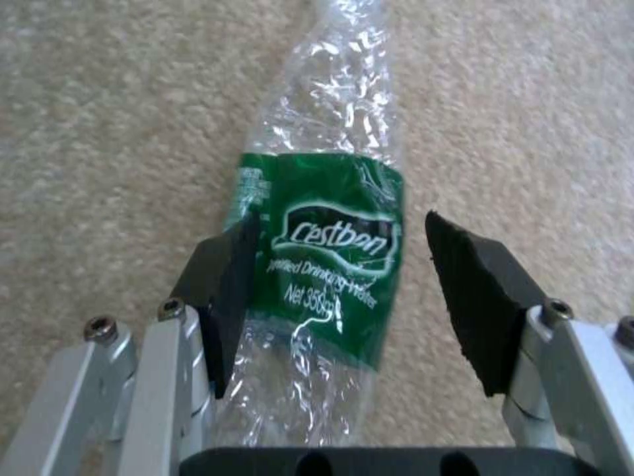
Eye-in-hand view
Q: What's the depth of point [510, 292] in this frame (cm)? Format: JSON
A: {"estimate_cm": 8.6}
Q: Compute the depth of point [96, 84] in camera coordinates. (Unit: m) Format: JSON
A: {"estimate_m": 0.133}
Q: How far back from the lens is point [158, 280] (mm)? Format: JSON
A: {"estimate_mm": 129}
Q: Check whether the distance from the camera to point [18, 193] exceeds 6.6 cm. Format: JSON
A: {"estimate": true}
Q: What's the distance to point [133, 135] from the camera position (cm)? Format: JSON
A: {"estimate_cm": 13.4}
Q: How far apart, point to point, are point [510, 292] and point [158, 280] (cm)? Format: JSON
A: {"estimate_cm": 12.5}
